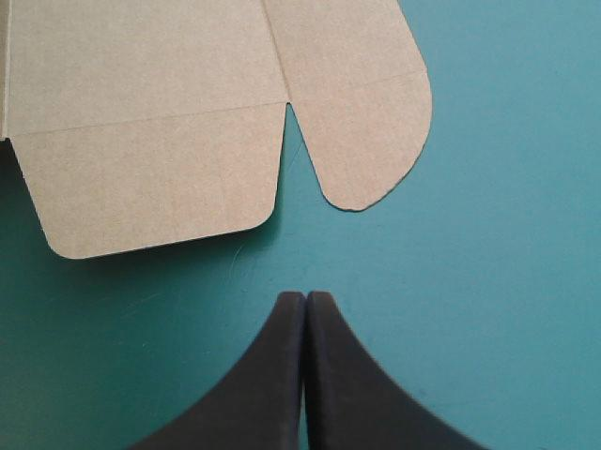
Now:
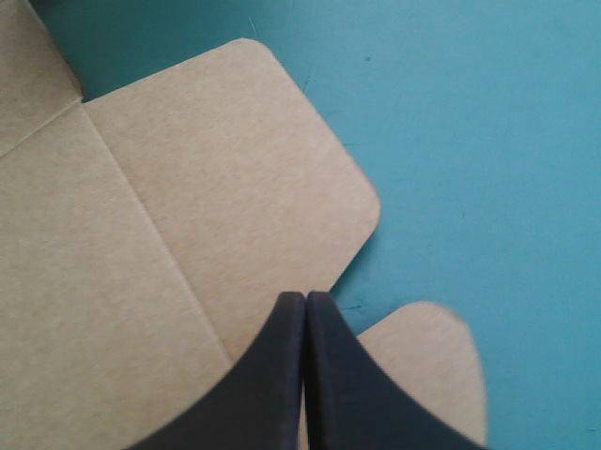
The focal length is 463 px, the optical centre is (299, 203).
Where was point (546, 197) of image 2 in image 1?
[498, 243]
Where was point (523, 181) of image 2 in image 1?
[479, 229]
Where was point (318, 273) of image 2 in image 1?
hidden
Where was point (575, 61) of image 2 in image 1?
[521, 133]
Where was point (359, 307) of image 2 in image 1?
hidden
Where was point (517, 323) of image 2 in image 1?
[474, 350]
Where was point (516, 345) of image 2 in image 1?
[474, 369]
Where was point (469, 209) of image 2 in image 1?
[434, 251]
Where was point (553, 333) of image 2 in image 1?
[505, 359]
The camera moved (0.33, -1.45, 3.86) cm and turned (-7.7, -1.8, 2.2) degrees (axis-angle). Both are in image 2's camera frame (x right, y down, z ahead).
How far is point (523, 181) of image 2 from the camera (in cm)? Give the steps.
In image 1: (479, 229)
Lens distortion: small
Corrected for the turn = (479, 229) rotated by (7.7, 1.8, -2.2) degrees = (496, 159)
Disparity in x = 496 - 523 = -27 px
Pixels from centre = 496 - 299 = 197 px
Depth = (focal length · move right - pixels from centre · move ahead) / disparity = (463 · 0.33 - 197 · 3.86) / (-27) = (152.79 - 760.42) / (-27) = -607.63 / (-27) = 22.5 cm
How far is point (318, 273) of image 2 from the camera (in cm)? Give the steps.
In image 1: hidden, so can't triangulate
Depth ≈ 22.5 cm
